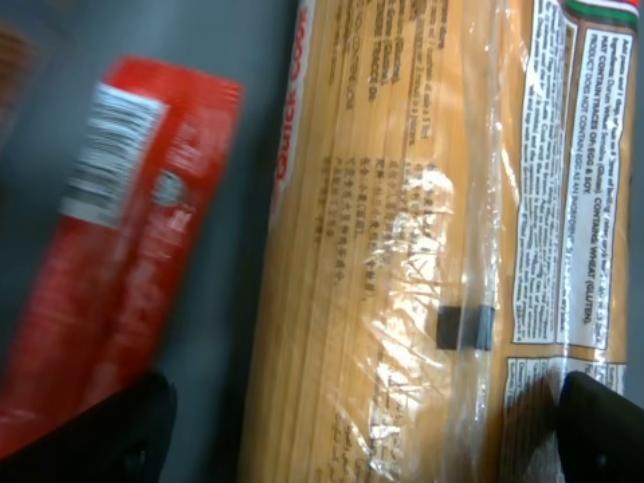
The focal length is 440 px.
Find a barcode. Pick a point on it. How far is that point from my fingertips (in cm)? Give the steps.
Where the fingertips would meet: at (354, 397), depth ≈ 9.5 cm
Barcode: at (125, 114), depth ≈ 10.2 cm
Forward = object depth - fingertip depth = 10.2 - 9.5 = 0.7 cm
Right of the fingertips ≈ -5.4 cm
Down from the fingertips ≈ -6.4 cm
Straight-line distance = sqrt(forward^2 + right^2 + down^2) = sqrt(0.7^2 + (-5.4)^2 + (-6.4)^2) = 8.4 cm
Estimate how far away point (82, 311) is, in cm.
9.6
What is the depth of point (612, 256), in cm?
9.5
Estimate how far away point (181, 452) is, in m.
0.103
